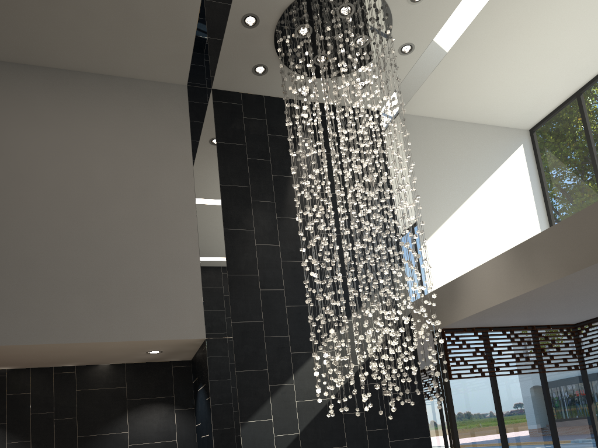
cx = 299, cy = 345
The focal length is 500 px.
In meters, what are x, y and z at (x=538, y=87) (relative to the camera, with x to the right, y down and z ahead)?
(3.25, -3.49, 6.83)

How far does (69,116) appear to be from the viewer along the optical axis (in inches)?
218

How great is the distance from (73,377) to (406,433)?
4.11m

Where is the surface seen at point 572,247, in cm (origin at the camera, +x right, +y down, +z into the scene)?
(242, -87, 447)

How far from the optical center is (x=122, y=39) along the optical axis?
5314 mm

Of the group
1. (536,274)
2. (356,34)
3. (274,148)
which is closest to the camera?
(536,274)

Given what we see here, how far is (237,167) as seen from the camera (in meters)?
6.06

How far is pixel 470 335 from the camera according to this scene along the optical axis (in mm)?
6503

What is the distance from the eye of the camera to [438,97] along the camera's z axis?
6.80 m

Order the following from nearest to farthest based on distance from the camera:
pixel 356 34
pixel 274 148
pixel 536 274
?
pixel 536 274 < pixel 356 34 < pixel 274 148

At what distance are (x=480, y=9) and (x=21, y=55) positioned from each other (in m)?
4.94

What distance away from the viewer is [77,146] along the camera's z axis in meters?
5.49

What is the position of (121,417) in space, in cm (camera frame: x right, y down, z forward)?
(-220, 91, 626)

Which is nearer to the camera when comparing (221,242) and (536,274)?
(536,274)

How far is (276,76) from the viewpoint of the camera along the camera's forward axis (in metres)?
6.09

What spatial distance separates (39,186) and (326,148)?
11.3 ft

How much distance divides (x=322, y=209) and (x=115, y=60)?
9.89 ft

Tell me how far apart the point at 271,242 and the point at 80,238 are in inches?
82.6

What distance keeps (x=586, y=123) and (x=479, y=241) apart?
2.12m

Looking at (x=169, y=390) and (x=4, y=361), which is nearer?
(x=4, y=361)

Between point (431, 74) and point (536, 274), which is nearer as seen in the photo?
point (536, 274)

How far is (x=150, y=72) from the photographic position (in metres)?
5.81

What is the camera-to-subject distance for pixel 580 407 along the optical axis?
22.9ft
